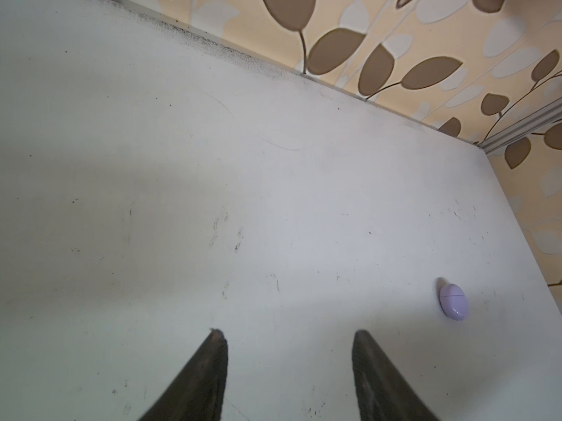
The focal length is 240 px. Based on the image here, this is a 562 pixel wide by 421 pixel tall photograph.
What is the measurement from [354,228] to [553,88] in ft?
2.22

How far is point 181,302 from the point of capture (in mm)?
203

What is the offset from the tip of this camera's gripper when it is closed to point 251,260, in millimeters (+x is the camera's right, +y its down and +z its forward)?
(-33, -3, 149)

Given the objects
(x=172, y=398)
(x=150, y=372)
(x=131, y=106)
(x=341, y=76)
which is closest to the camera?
(x=172, y=398)

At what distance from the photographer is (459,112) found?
583mm

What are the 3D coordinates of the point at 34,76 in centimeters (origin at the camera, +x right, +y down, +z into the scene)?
(-21.5, -11.0, 21.6)

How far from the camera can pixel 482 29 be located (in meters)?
0.40

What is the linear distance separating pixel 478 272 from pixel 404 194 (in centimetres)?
20.9

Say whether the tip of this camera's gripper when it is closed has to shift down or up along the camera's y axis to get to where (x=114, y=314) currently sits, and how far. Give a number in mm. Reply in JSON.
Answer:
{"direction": "down", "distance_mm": 22}

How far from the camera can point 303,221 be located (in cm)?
29.1

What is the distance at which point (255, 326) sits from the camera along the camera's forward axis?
22.2 cm

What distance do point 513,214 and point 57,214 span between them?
91.7 cm

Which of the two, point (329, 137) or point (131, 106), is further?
point (329, 137)

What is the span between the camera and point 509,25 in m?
0.40

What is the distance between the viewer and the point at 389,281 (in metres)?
0.32

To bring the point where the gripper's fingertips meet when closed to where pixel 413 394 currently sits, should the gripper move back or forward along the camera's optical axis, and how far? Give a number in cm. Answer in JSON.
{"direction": "back", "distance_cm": 3.0}

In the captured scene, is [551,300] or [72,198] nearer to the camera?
[72,198]

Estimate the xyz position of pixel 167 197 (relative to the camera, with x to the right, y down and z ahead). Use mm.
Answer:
(-107, -11, 229)

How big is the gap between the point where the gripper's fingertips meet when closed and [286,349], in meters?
0.15

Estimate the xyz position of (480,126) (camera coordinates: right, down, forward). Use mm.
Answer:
(571, -224, 645)

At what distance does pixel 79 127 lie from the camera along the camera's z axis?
0.22m

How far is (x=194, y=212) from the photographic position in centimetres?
23.5

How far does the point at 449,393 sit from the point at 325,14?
0.53 m

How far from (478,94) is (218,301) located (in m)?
0.69

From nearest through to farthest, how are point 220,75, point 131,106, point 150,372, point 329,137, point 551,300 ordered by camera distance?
point 150,372 → point 131,106 → point 220,75 → point 329,137 → point 551,300

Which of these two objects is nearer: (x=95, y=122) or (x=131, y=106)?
(x=95, y=122)

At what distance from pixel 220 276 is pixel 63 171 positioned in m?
0.15
